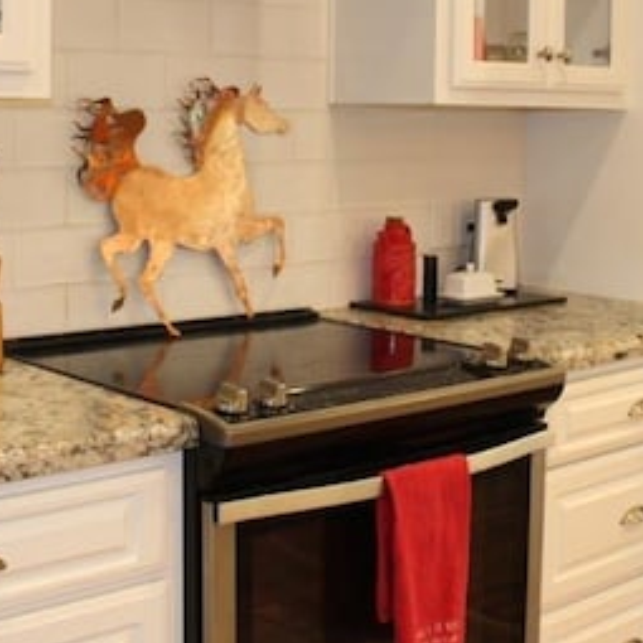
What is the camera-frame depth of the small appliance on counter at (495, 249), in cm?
343.4
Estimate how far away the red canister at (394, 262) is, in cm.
321.3
